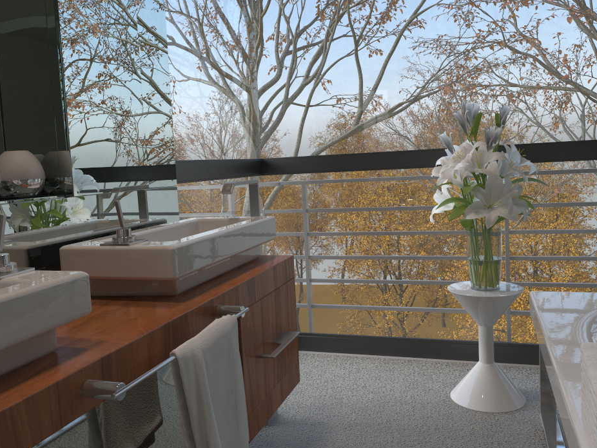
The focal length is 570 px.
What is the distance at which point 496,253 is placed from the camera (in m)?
2.36

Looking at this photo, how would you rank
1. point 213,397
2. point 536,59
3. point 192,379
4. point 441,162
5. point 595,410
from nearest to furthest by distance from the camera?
point 595,410 → point 192,379 → point 213,397 → point 441,162 → point 536,59

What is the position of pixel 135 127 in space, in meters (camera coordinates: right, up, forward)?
(-0.56, 0.33, 1.93)

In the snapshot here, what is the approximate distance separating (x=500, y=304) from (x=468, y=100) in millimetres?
836

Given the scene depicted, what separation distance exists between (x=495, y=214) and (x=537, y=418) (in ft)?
2.70

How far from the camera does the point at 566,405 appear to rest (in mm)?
1246

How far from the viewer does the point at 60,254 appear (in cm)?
152

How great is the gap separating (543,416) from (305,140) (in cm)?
370

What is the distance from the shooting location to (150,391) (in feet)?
4.23

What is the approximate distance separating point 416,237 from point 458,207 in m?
48.0

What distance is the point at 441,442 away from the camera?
2120 mm

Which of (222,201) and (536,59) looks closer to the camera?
(536,59)

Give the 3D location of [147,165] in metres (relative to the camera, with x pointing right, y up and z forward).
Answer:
(-0.54, 0.21, 2.03)

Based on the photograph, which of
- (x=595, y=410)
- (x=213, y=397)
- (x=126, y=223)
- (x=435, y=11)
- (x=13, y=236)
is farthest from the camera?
(x=435, y=11)

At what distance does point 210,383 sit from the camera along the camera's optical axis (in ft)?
4.16

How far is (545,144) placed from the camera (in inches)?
107

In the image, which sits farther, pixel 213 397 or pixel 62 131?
pixel 62 131

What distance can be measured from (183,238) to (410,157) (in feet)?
5.45

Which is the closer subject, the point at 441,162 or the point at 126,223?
the point at 126,223

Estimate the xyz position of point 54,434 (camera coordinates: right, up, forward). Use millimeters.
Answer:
(-428, -368, 1001)

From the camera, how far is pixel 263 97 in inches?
221

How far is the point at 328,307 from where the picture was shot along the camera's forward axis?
7400mm

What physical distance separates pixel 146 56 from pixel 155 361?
1.23 metres
